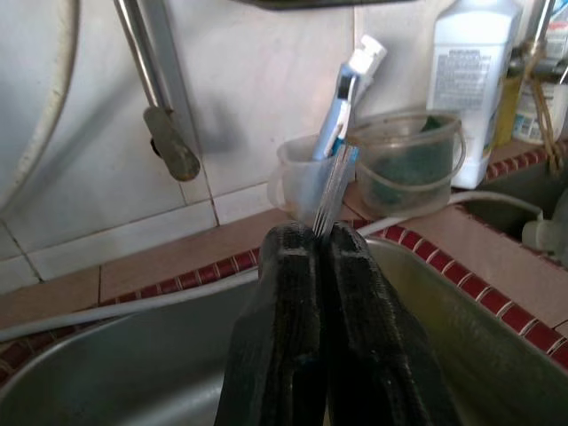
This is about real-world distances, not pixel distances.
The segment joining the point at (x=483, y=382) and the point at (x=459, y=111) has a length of 27.0 centimeters.
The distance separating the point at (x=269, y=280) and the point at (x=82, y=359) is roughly 32.0 centimeters.
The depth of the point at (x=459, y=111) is 38.7 centimeters.
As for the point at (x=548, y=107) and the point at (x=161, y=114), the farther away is the point at (x=548, y=107).
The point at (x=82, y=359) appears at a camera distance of 31.0 centimeters.
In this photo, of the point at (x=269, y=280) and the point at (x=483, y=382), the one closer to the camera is the point at (x=269, y=280).
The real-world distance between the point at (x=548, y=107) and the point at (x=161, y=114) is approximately 49.8 centimeters.
